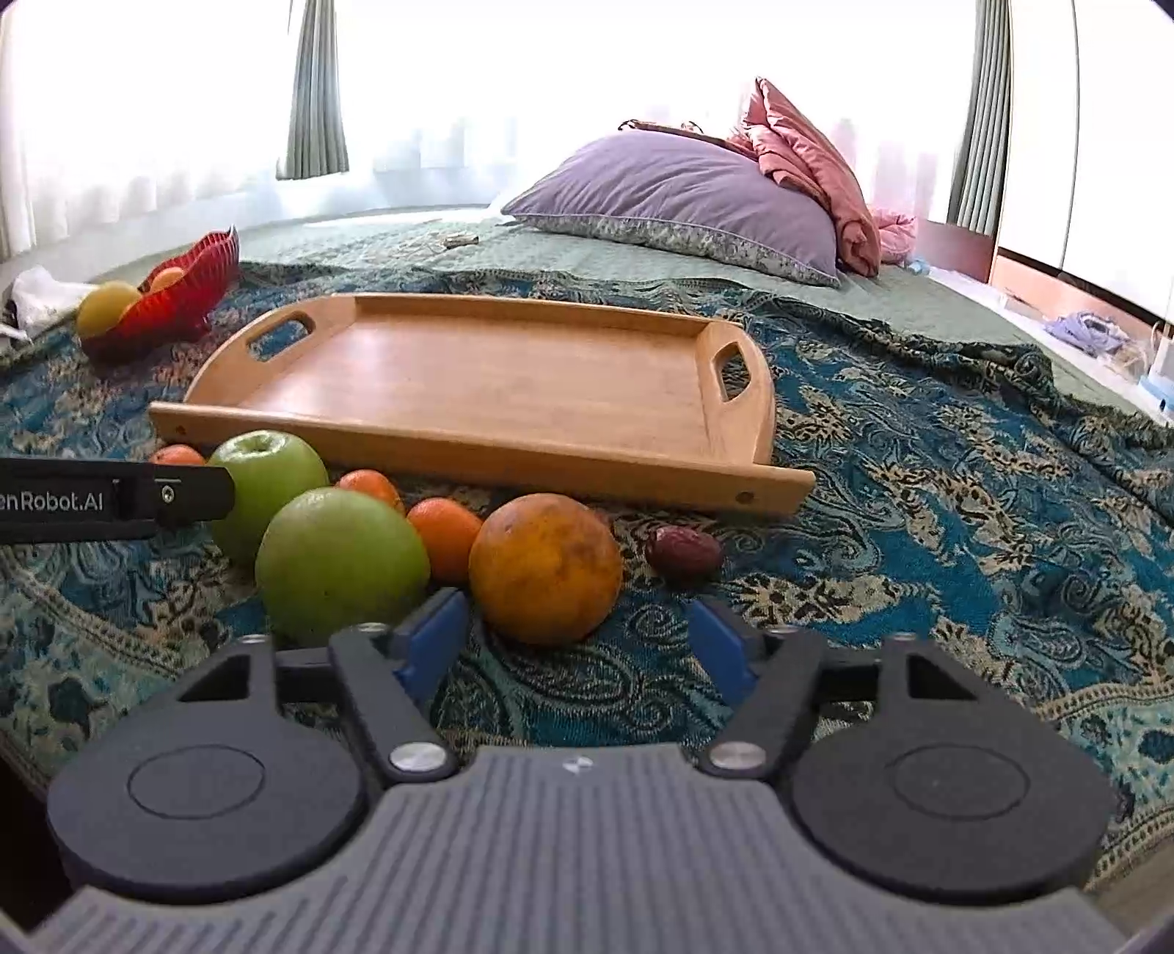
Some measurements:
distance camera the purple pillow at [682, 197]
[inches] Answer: Roughly 35.0in
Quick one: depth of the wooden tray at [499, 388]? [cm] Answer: Roughly 33.5cm
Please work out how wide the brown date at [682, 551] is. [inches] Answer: Roughly 1.2in
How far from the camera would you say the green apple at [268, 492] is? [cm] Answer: Roughly 17.7cm
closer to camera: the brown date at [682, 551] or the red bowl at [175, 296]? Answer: The brown date
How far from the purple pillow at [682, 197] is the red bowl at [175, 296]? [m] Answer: Roughly 0.819m
